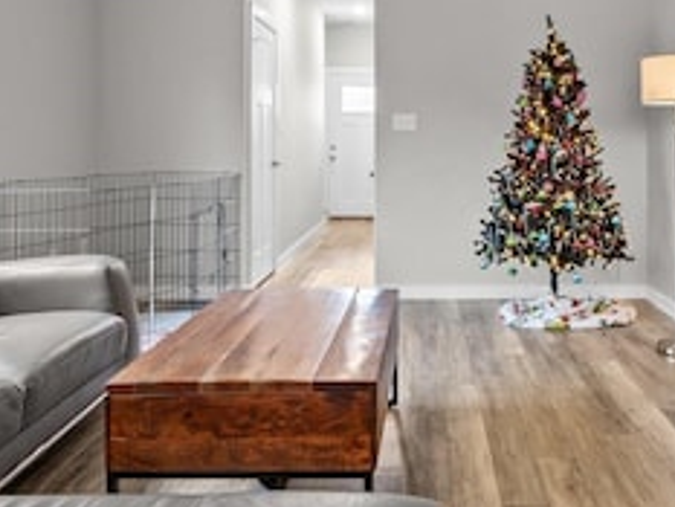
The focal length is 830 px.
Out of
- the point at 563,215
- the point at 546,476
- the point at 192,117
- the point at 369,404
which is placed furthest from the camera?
the point at 192,117

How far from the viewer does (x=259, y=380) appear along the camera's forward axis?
2.26 meters

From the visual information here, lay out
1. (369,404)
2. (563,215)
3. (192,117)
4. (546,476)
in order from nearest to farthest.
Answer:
(369,404)
(546,476)
(563,215)
(192,117)

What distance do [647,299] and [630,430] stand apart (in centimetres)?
243

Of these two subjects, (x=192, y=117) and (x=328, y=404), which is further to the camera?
(x=192, y=117)

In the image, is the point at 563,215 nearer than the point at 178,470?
No

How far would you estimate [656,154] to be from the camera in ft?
16.9

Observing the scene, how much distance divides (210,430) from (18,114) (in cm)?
309

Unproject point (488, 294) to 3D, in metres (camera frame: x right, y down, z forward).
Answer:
(1.03, 0.25, 5.59)

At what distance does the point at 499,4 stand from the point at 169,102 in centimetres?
235

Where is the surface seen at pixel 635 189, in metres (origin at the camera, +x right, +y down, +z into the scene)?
(2.03, -0.43, 5.39)

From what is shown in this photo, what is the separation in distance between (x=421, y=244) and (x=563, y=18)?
1808mm

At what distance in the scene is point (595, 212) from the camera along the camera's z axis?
4817mm

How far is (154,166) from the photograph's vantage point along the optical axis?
5795 millimetres

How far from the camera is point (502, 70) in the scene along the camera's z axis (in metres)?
5.40

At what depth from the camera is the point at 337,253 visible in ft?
26.6

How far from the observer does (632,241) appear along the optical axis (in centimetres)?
545

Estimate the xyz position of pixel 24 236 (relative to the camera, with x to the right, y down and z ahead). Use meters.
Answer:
(-1.69, -0.13, 4.82)

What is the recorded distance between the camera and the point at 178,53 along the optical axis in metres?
5.66

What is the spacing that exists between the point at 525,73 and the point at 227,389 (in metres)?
3.43

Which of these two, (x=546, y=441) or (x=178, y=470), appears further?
(x=546, y=441)

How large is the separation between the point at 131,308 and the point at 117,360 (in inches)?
9.7

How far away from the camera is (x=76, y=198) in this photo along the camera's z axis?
534 cm
